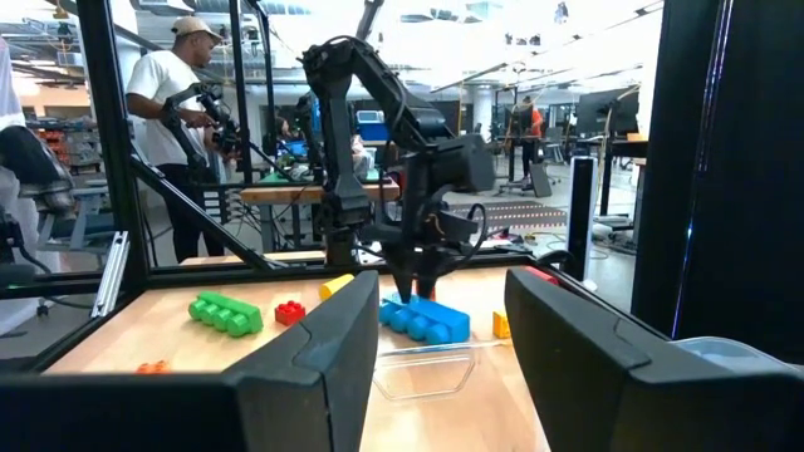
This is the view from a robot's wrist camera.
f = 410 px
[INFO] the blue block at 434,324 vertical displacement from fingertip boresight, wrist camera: Down: 9 inches.
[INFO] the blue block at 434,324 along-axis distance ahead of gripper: 13 inches.
